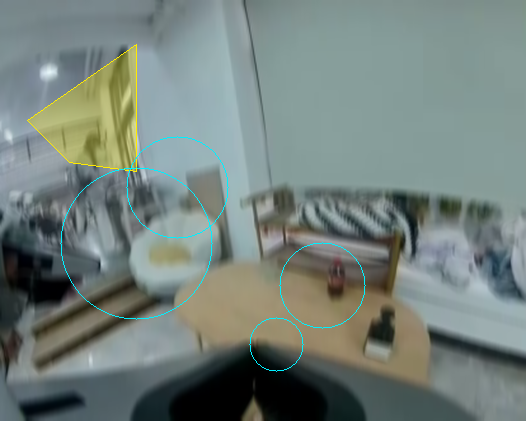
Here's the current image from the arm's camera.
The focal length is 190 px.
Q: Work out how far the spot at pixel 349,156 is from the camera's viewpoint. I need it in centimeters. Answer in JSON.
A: {"answer_cm": 109.2}
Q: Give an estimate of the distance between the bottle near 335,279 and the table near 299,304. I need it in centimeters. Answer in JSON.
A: {"answer_cm": 16.5}
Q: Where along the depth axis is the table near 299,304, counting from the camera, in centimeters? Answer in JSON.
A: {"answer_cm": 64.2}
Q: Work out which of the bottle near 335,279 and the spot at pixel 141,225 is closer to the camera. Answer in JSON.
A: {"answer": "bottle near 335,279"}
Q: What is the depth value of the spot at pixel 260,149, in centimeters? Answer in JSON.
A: {"answer_cm": 147.2}
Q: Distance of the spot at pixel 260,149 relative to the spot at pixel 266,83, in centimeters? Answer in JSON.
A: {"answer_cm": 49.3}
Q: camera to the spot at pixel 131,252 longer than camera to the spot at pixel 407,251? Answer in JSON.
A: {"answer": true}
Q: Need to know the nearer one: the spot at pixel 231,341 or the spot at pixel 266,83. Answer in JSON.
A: {"answer": "spot at pixel 231,341"}
